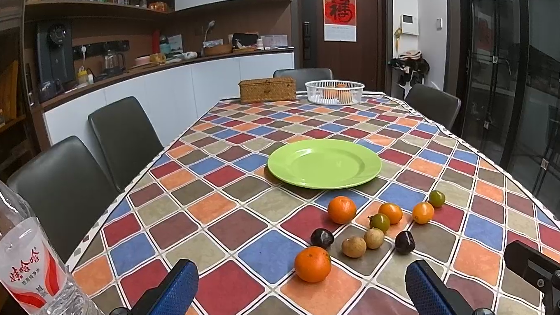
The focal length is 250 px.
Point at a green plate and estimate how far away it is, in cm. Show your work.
Location: (319, 163)
Opposite edges: (267, 164), (381, 164)
Size in pixels = 381 - 267 = 114 px
True size ≈ 21.9 cm
Depth = focal length * true size / size in pixels = 250 * 21.9 / 114 = 48.0 cm
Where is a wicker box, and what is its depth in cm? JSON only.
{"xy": [274, 89], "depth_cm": 106.3}
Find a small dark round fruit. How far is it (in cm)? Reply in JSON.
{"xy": [321, 237], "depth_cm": 30.0}
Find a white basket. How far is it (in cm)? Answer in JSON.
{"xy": [321, 92], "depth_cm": 96.9}
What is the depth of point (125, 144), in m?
0.920
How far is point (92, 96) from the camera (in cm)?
76.9
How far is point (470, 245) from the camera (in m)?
0.293
